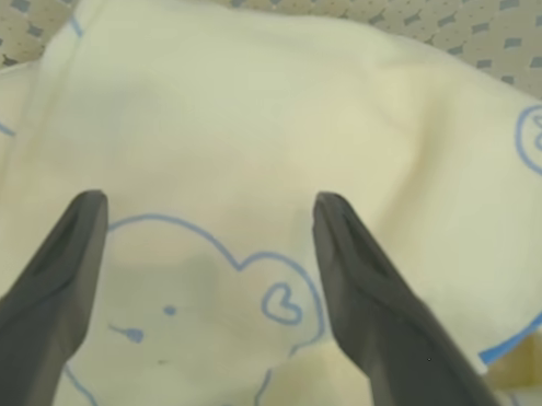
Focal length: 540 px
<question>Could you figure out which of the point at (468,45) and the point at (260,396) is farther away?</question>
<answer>point at (468,45)</answer>
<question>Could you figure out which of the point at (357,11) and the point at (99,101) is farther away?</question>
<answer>point at (357,11)</answer>
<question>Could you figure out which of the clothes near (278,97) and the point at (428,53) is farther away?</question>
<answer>point at (428,53)</answer>
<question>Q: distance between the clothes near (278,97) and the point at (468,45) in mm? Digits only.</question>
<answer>72</answer>
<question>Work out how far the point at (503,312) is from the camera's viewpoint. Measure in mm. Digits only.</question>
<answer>128</answer>
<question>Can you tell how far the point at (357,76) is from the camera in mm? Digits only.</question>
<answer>129</answer>
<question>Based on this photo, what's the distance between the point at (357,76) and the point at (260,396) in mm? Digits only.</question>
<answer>79</answer>
